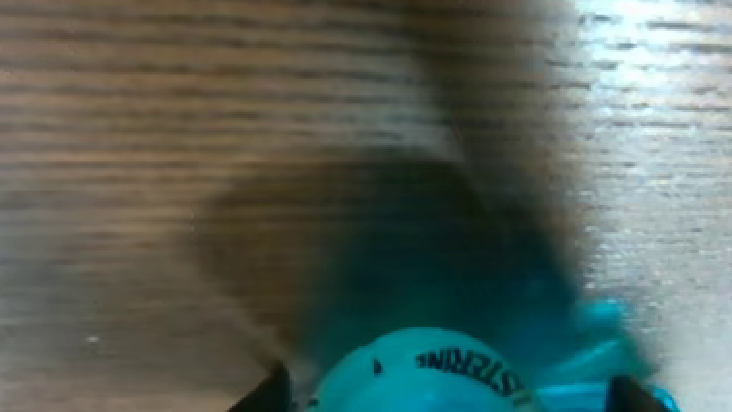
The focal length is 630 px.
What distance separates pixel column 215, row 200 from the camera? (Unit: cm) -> 6.6 cm or so.
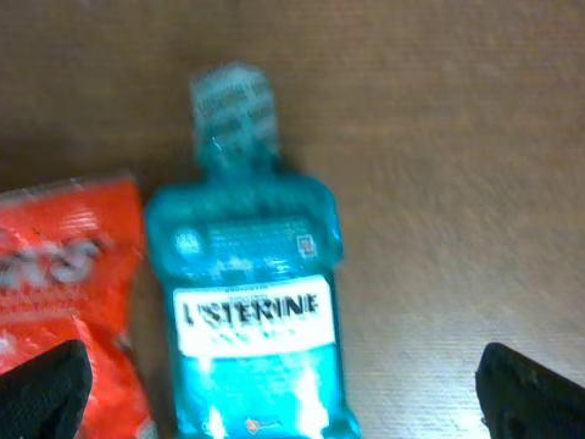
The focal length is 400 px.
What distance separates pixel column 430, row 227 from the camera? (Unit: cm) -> 18.1 cm or so.
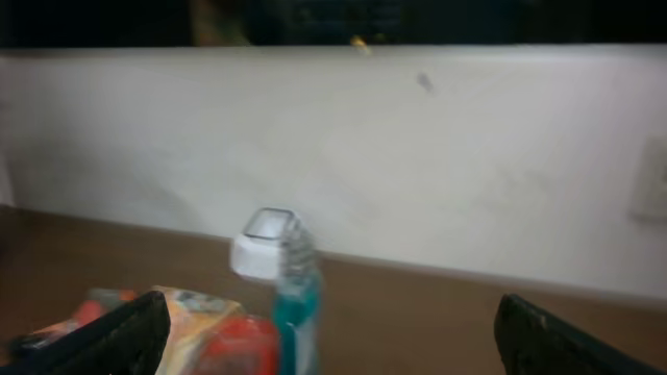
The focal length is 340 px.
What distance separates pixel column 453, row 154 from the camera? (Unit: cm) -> 58.7 cm or so.
